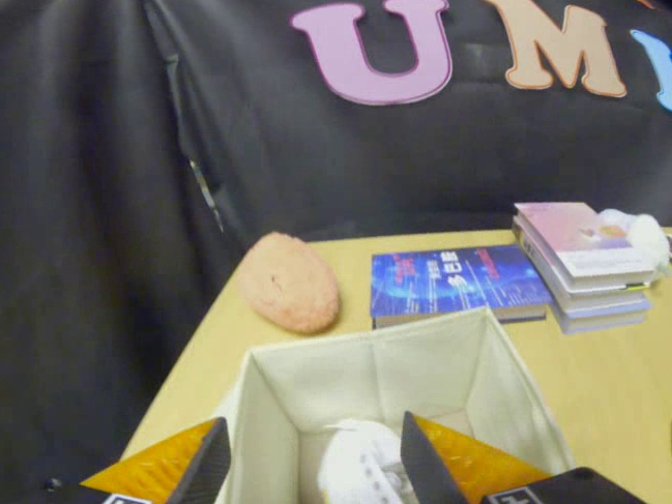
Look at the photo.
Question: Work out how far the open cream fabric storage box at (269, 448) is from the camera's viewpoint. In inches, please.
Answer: Approx. 9.4 in

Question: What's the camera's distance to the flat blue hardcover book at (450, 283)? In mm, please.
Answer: Approx. 474 mm

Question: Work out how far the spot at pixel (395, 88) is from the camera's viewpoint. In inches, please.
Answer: Approx. 24.5 in

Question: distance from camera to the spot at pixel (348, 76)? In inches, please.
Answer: Approx. 24.4 in

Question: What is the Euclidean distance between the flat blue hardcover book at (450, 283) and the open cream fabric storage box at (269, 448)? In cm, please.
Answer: Approx. 35.4 cm

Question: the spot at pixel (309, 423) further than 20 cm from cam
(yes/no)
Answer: Yes

